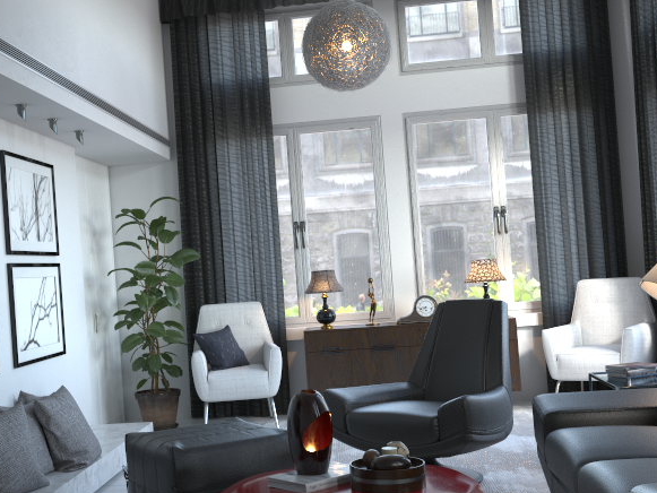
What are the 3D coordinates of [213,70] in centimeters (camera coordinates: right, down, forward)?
(-83, -127, 718)

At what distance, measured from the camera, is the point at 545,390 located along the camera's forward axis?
282 inches

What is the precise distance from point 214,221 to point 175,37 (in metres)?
1.37

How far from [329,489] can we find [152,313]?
3.90 m

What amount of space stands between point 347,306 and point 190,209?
1336 mm

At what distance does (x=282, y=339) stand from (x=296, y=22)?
2307mm

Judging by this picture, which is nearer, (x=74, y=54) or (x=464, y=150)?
(x=74, y=54)

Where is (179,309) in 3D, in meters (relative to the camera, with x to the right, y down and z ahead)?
(-1.02, 0.43, 6.77)

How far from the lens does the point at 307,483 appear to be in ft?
10.6

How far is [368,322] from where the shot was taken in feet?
23.7

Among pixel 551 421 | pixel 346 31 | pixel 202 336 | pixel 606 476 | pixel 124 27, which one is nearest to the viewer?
pixel 606 476

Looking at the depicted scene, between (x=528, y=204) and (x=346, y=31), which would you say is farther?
(x=528, y=204)

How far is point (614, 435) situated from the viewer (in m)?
3.61

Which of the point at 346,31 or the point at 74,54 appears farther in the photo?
the point at 346,31

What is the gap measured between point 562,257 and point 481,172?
2.68 ft

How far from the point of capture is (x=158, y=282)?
6464 mm

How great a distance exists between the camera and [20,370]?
4943 millimetres

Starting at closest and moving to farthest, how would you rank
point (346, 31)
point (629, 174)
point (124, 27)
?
point (346, 31)
point (124, 27)
point (629, 174)

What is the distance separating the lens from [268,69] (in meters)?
7.32

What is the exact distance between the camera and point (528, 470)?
4.80 m

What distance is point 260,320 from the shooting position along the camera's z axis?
23.0 feet

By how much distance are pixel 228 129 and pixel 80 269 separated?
165 centimetres

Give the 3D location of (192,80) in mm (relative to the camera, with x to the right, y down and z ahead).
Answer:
(-984, -1201, 7218)
